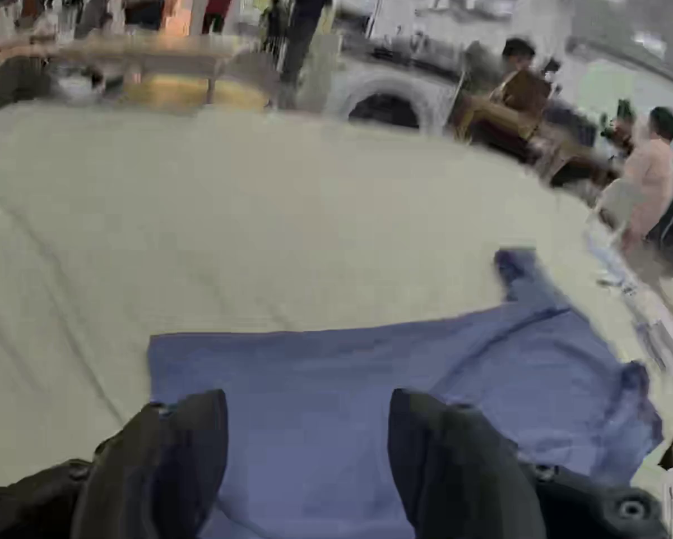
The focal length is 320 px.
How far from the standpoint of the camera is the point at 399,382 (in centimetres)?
27.7

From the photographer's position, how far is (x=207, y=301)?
290 millimetres

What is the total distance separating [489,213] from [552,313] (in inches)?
10.11

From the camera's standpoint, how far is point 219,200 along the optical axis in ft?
1.333

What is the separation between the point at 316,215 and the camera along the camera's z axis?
438 mm

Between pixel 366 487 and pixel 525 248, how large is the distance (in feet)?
1.655

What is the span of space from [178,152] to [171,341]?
0.367 m

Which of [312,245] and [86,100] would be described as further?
[86,100]

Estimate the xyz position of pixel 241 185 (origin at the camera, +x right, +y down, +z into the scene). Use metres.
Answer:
(-0.138, -0.124, 0.445)

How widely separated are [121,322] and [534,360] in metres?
0.455

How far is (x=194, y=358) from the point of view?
0.804ft

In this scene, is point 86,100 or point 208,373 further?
point 86,100

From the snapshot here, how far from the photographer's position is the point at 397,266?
40.4 cm

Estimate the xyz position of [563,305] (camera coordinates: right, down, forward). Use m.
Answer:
(0.365, 0.062, 0.433)

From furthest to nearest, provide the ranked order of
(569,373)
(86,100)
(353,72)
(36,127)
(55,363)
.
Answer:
(353,72) → (86,100) → (36,127) → (569,373) → (55,363)

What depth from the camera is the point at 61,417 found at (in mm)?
169

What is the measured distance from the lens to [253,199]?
0.426m

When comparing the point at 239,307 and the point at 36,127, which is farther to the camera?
the point at 36,127

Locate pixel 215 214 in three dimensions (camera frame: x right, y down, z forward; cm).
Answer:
(-15.4, -7.0, 38.3)

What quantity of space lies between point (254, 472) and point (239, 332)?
0.409 feet

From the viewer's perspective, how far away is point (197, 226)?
35.8cm

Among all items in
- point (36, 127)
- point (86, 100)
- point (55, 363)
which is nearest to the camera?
point (55, 363)

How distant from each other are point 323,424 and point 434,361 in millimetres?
131
